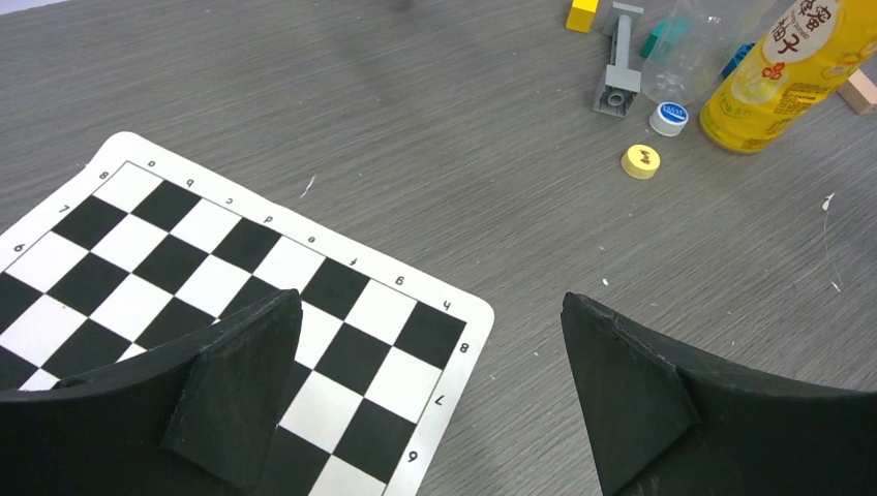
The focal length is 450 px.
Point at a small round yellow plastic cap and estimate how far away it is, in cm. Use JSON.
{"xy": [641, 161], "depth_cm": 38.0}
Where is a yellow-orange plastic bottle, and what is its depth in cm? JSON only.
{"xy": [796, 67], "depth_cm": 33.3}
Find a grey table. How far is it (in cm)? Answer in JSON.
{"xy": [465, 155], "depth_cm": 38.2}
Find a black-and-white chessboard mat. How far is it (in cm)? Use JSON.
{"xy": [207, 279], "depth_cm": 30.7}
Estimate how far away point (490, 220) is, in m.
0.351
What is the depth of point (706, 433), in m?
0.071
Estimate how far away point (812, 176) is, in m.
0.402
